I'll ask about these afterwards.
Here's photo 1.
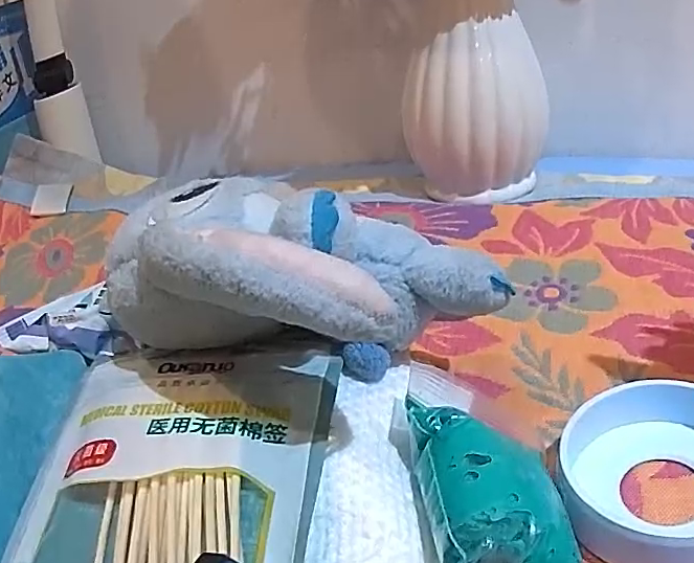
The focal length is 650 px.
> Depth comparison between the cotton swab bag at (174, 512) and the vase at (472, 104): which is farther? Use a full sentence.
Between the cotton swab bag at (174, 512) and the vase at (472, 104), the one lying at greater depth is the vase.
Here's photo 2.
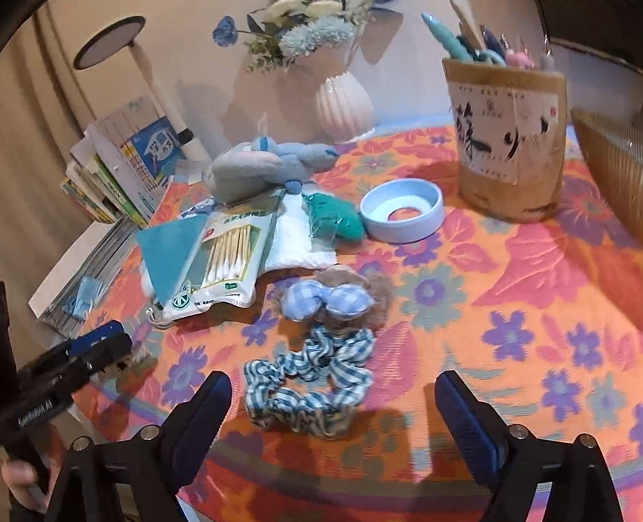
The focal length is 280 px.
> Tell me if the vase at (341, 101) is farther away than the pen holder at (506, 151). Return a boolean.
True
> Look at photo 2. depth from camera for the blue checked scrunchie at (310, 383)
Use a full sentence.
The distance from the camera to the blue checked scrunchie at (310, 383) is 0.142 m.
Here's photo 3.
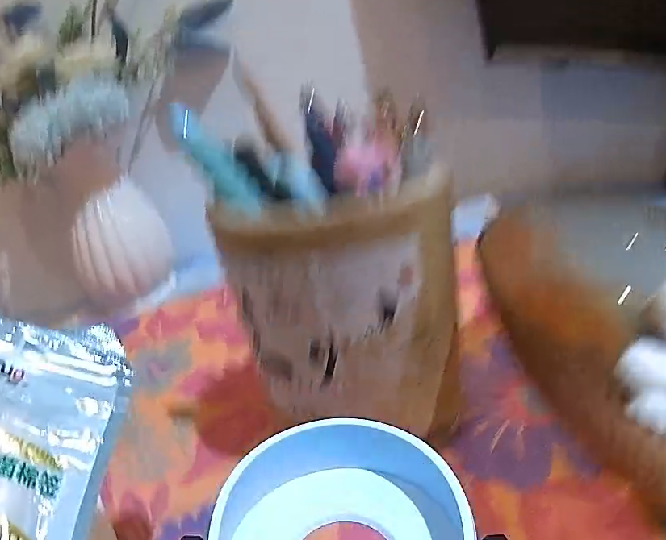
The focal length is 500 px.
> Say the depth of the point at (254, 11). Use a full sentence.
The z-distance from the camera to the point at (254, 11) is 0.444 m.
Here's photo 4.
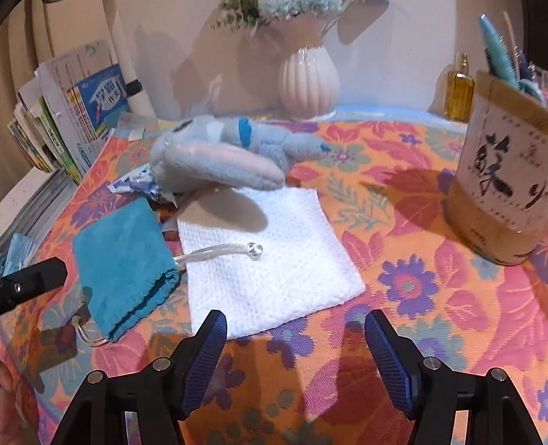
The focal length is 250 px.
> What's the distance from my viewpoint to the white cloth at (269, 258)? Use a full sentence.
The z-distance from the camera to the white cloth at (269, 258) is 0.143 m.
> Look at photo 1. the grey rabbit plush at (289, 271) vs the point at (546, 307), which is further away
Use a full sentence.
Looking at the grey rabbit plush at (289, 271) and the point at (546, 307), the one further back is the point at (546, 307).
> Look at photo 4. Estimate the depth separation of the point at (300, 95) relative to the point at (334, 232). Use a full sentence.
Behind the point at (334, 232), at a greater camera distance, sits the point at (300, 95), by 0.136 m.
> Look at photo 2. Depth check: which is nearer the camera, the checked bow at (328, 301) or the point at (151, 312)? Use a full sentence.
Out of the checked bow at (328, 301) and the point at (151, 312), closest to the camera is the checked bow at (328, 301).
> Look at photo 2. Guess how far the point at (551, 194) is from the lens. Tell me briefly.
The point at (551, 194) sits 0.150 m from the camera.
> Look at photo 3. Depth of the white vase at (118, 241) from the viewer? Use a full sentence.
The white vase at (118, 241) appears at a camera distance of 0.404 m.
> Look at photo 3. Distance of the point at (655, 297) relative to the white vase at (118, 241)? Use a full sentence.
The distance of the white vase at (118, 241) from the point at (655, 297) is about 0.405 m.
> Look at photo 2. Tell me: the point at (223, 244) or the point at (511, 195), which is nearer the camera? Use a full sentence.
Of the point at (223, 244) and the point at (511, 195), the shallower in depth is the point at (511, 195).
